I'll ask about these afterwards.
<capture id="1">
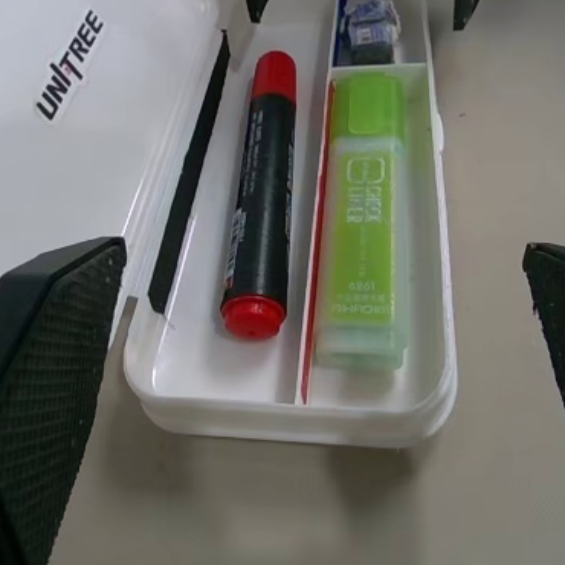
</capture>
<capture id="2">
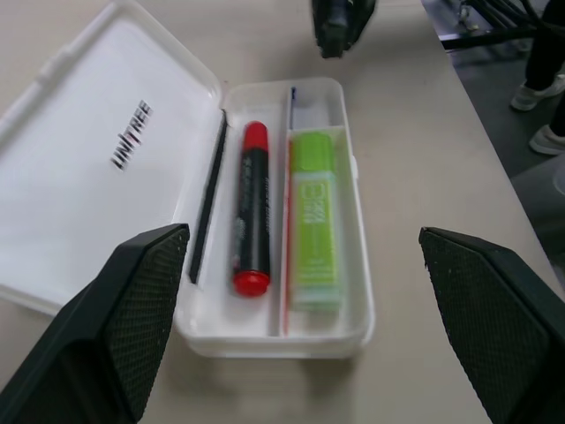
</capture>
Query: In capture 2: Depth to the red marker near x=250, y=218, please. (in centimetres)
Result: The distance from the camera to the red marker near x=250, y=218 is 18.2 centimetres.
